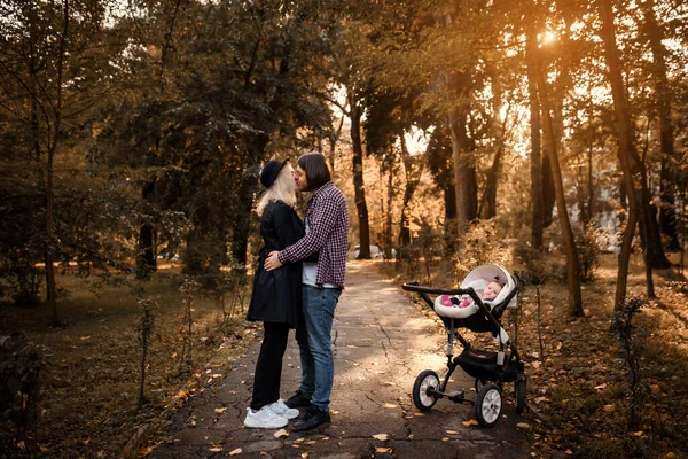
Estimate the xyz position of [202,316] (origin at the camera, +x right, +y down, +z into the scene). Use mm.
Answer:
(-3116, 1905, 11383)

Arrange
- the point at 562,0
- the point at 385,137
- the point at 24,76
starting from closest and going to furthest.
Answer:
the point at 562,0
the point at 24,76
the point at 385,137

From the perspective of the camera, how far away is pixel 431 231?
1759 centimetres

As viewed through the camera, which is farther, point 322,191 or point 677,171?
point 677,171

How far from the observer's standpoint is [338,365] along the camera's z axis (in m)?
6.54

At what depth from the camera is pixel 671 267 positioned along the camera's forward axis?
15914 mm

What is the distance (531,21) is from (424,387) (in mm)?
6227

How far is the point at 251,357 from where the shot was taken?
7.03 metres

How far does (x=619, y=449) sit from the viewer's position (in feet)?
12.7

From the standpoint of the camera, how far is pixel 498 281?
16.3 ft

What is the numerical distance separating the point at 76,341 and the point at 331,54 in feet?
43.8

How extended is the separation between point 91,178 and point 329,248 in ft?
27.7

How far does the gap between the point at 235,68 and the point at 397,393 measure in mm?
14664

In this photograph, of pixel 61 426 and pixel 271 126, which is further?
pixel 271 126

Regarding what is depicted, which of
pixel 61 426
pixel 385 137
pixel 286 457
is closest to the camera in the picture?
pixel 286 457

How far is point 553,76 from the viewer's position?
9.31m

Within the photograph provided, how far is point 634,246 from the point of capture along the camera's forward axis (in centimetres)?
1639

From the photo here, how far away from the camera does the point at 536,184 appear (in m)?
17.0

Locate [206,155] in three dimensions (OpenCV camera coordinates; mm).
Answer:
(-4399, -2375, 16609)

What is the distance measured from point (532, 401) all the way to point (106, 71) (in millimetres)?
9394

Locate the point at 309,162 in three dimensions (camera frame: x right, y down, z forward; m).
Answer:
(-0.30, -0.57, 4.41)

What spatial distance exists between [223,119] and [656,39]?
10827mm

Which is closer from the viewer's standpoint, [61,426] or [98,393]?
[61,426]
